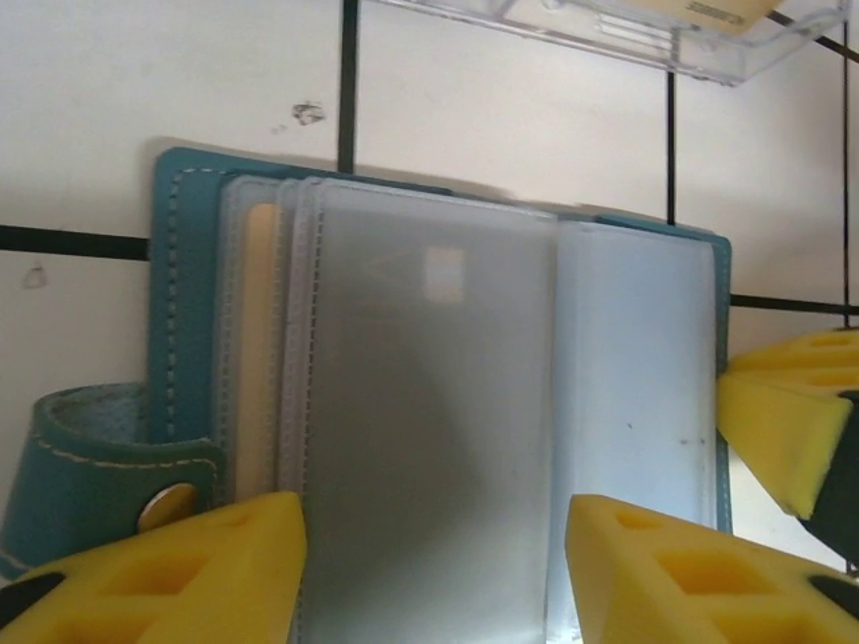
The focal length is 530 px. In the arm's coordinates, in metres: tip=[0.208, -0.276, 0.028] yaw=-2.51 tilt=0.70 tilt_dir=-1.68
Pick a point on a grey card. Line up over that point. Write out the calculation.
Grey card: at (430, 403)
Where the gripper would land: (410, 504)
Error right in the picture ≈ 0.004 m
Error up in the picture ≈ 0.019 m
Picture right, in the arm's axes = (cos(yaw), sin(yaw)) = (cos(-2.51), sin(-2.51)) = (-0.807, -0.590)
Picture up, in the arm's axes = (-sin(yaw), cos(yaw)) = (0.590, -0.807)
Move = error right × picture right + error up × picture up = 0.004 × (-0.807, -0.590) + 0.019 × (0.590, -0.807) = (0.008, -0.018) m
Target = tip + move = (0.208, -0.276) + (0.008, -0.018) = (0.216, -0.294) m
Distance to move = √(0.008² + (-0.018)²) = 0.01970 m
Already lined up (within 0.02 m)? 0.01970 < 0.02, so yes
